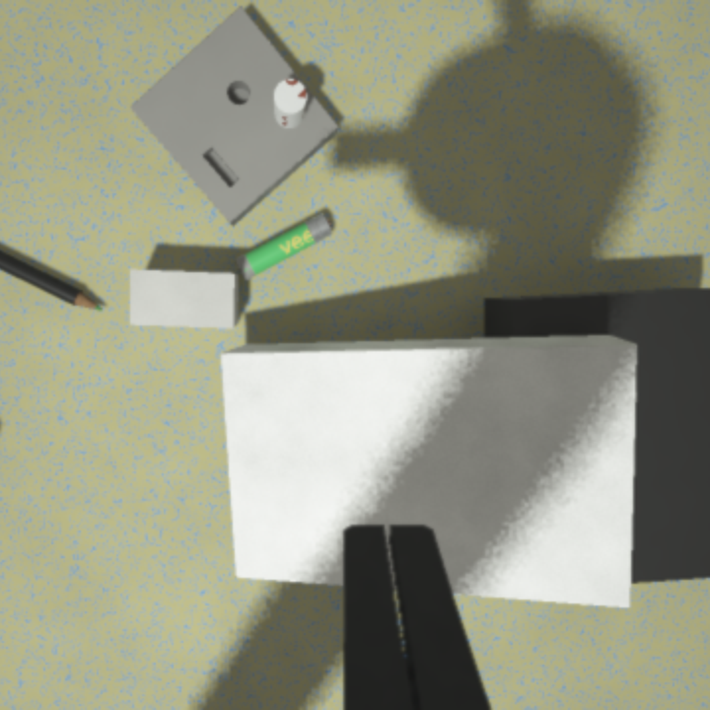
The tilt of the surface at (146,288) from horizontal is 0 deg.
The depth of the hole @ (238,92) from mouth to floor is 0.9 cm.
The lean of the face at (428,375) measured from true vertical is 74 deg.
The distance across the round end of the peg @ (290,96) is 1.2 cm.
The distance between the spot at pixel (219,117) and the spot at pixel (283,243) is 5.7 cm.
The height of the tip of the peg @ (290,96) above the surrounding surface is 2.0 cm.
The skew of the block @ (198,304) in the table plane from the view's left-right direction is 3 deg.
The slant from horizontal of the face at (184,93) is 0 deg.
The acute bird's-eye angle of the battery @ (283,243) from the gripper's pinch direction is 27 deg.
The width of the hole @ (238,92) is 1.0 cm.
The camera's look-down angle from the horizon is 79 deg.
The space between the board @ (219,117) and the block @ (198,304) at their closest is 2.1 cm.
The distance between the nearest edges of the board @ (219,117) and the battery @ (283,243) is 1.4 cm.
